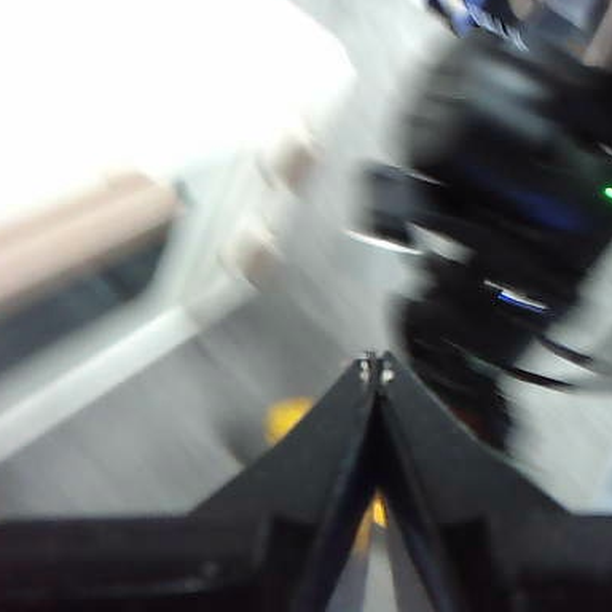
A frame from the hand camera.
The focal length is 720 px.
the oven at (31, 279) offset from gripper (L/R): left 4.3 inches
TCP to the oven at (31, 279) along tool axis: 4.0 inches
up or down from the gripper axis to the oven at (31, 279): down
